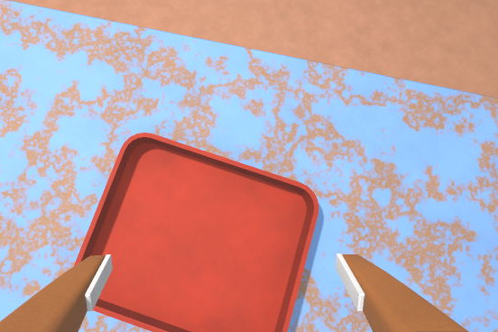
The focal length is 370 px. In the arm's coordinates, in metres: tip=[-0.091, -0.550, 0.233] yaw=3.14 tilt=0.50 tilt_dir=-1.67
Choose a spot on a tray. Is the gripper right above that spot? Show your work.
Tray: at (201, 248)
Going straight down, the gripper lands at: (208, 241)
Gap right in the image ~ -0.008 m
Gap up in the image ~ -0.008 m
Image right, in the arm's axes = (cos(yaw), sin(yaw)) = (cos(3.14), sin(3.14)) = (-1.000, 0.002)
Image up, in the arm's axes = (-sin(yaw), cos(yaw)) = (-0.002, -1.000)
Move = gap right * image right + gap up * image up = -0.008 * (-1.000, 0.002) + (-0.008) * (-0.002, -1.000) = (0.008, 0.008) m
Target = tip + move = (-0.091, -0.550) + (0.008, 0.008) = (-0.083, -0.542) m
Distance to move = sqrt(0.008**2 + 0.008**2) = 0.011 m
Lined up (within 0.02 m)? 0.011 < 0.02, so yes
